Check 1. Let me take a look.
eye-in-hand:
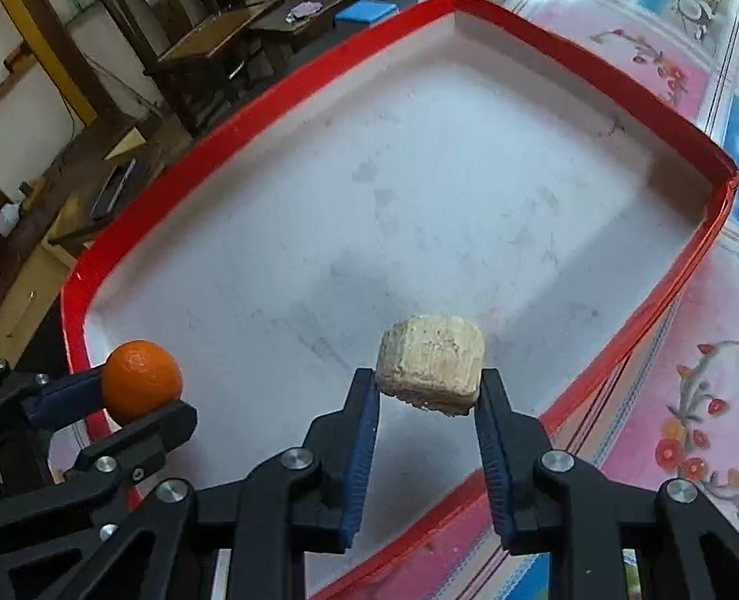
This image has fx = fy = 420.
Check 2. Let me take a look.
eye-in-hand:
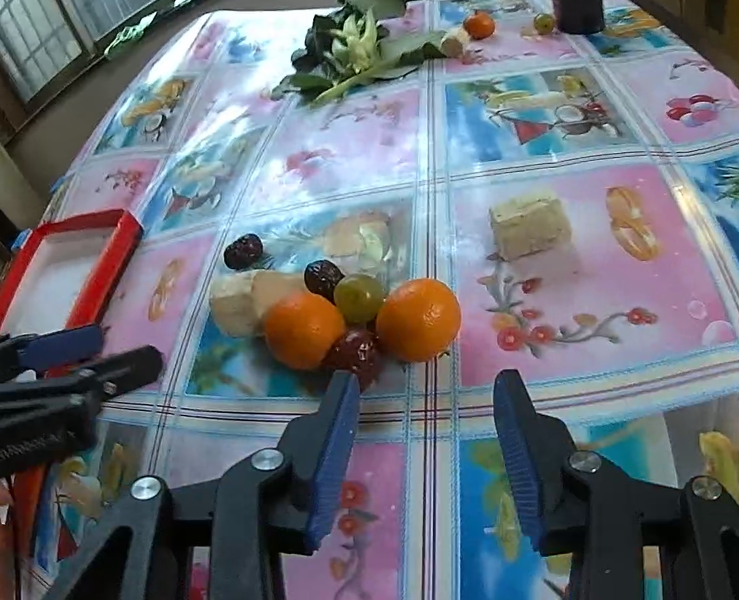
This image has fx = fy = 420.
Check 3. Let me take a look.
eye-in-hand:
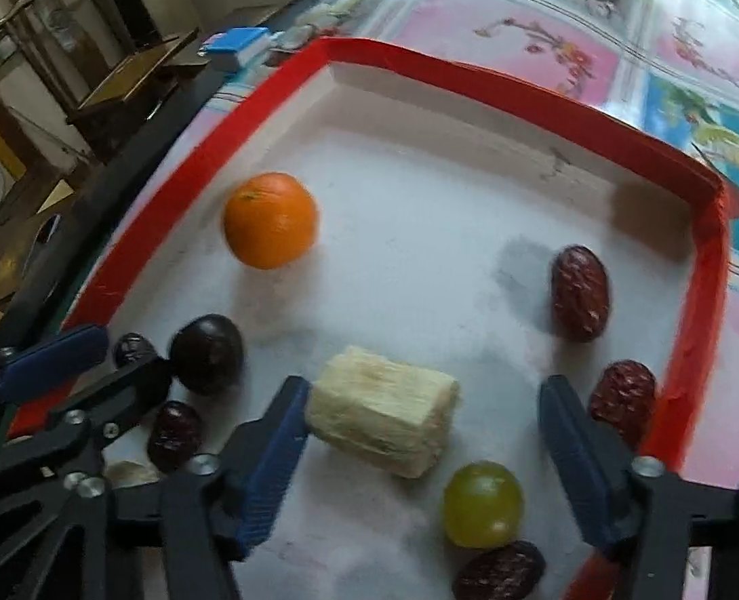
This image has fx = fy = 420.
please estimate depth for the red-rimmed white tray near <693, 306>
About 10.9 centimeters
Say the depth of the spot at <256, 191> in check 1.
About 21.6 centimeters
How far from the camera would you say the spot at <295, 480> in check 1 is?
About 7.6 centimeters
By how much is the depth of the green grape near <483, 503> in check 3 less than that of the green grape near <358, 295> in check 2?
9.3 centimeters
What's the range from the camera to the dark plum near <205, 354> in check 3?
About 13.1 centimeters
